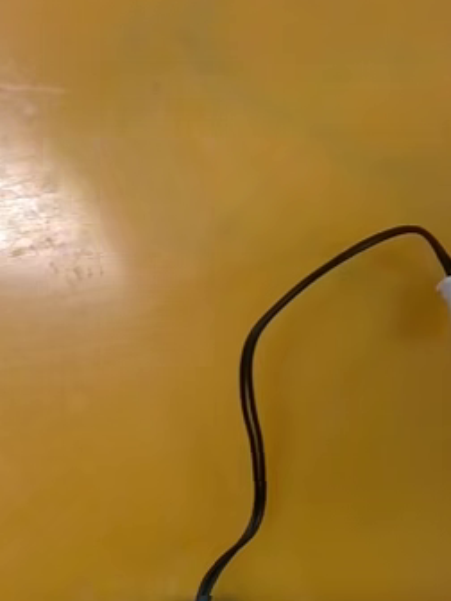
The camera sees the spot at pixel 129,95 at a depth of 101 millimetres.
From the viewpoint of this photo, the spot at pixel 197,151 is 102 millimetres away.
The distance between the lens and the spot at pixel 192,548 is 107 millimetres.
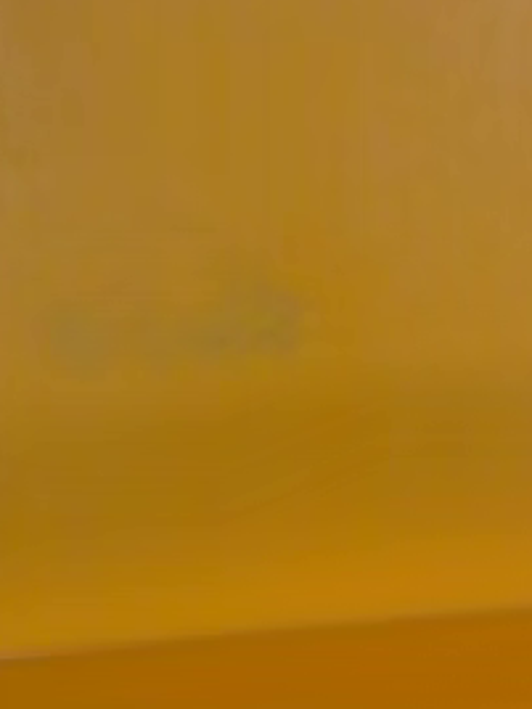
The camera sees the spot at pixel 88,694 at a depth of 201 millimetres.
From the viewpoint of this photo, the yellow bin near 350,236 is 208 millimetres away.
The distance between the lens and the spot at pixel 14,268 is 212 millimetres.
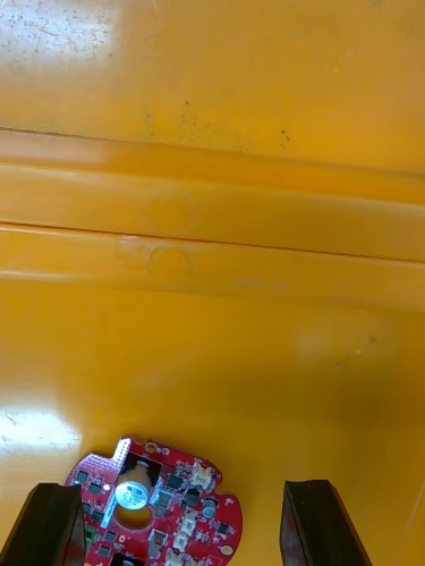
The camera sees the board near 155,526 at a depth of 218 millimetres.
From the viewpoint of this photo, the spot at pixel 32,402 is 199 millimetres away.
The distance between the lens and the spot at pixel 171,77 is 161 millimetres.
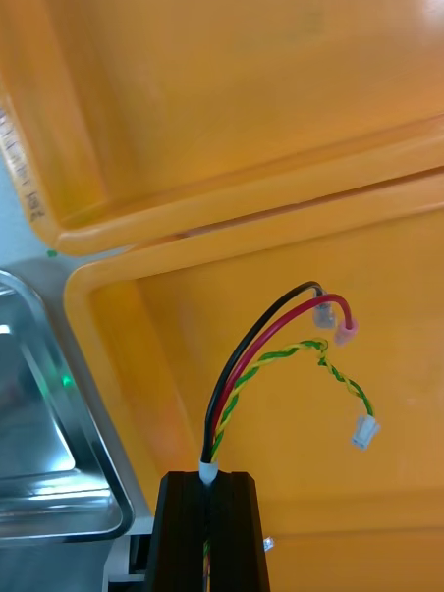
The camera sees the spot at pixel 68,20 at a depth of 226 millimetres.
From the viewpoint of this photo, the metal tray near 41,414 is 337 millimetres away.
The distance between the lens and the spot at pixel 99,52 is 230 millimetres.
